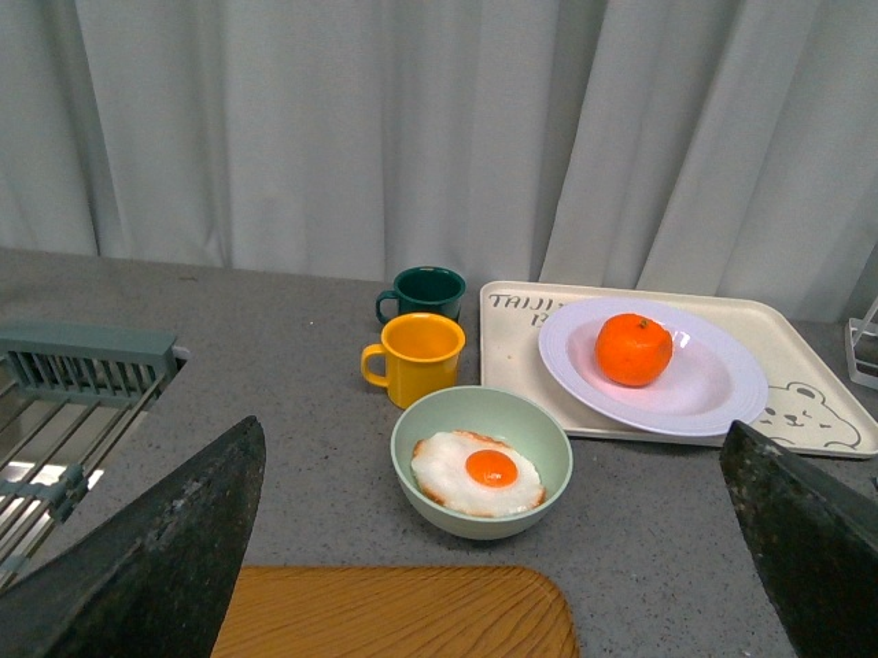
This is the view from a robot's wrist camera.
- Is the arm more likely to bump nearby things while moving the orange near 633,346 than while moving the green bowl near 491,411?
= no
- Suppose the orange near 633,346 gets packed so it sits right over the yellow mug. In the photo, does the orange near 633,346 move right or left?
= left
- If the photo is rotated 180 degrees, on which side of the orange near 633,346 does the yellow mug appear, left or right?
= right
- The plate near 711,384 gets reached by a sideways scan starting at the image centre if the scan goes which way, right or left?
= right
